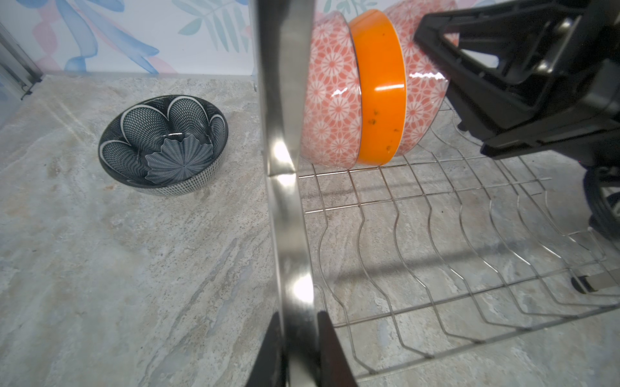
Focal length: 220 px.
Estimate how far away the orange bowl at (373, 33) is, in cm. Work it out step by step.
Physical size ≈ 3.0 cm
Edge pixels: (360, 88), (405, 85)
Size in pixels = √((405 - 360)² + (88 - 85)²) = 45 px
Depth = focal length × physical size / size in pixels = 220 × 3.0 / 45 = 14.7 cm
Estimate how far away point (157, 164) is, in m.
0.24
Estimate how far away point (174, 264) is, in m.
0.21
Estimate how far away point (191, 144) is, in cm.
26.0
